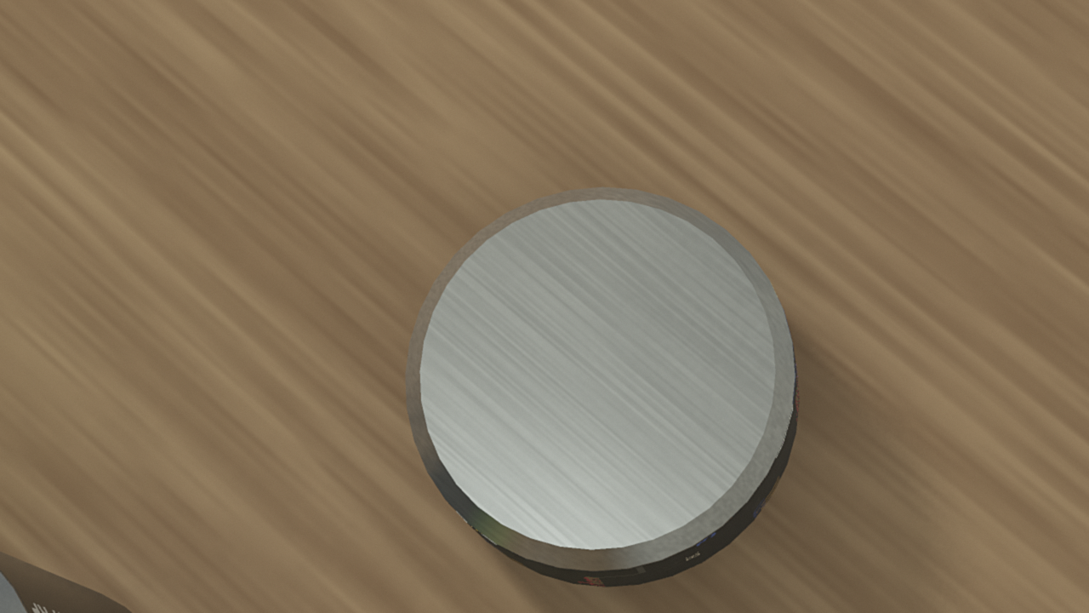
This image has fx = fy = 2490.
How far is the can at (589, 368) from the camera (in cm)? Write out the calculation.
Real size ≈ 8.7 cm
Edge pixels: (465, 244), (747, 526)
Apparent size = sqrt((747 - 465)^2 + (526 - 244)^2) = 399 px
Depth = focal length * real size / apparent size = 2490 * 8.7 / 399 = 54.3 cm
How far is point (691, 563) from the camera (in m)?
0.548
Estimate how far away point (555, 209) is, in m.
0.546
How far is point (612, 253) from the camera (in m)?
0.542
